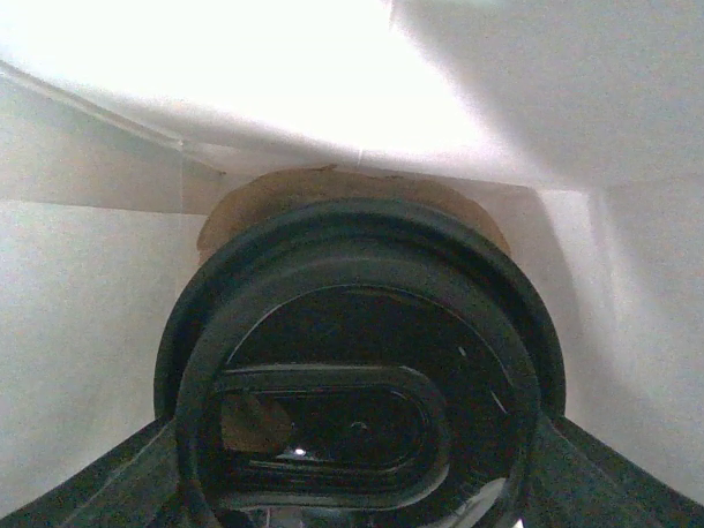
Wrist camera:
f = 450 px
### Pixel (219, 402) to pixel (441, 247), how far? Report lengths in inches. No need to be exact. Spell it out.
Two inches

### Tell me how far into the scene pixel (502, 330) sits, measured from the camera. Report lengths in inches. No need to be exact. Spell it out.
Three inches

### Camera distance of pixel (298, 444)? Report lengths in inches. No need to be exact. Spell it out.
Three inches

